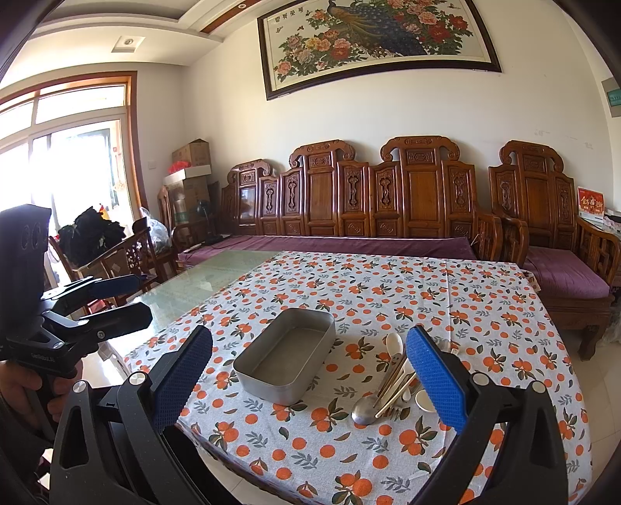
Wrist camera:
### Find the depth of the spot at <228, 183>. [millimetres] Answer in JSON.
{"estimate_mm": 2106}

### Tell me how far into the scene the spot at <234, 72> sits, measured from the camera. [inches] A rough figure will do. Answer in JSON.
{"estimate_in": 66}

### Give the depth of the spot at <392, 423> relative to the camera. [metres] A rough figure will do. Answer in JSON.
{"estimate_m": 0.28}

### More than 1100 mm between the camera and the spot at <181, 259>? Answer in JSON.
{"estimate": true}

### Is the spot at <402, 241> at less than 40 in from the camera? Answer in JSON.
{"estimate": false}

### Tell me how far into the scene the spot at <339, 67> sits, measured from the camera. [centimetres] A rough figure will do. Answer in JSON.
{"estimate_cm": 129}

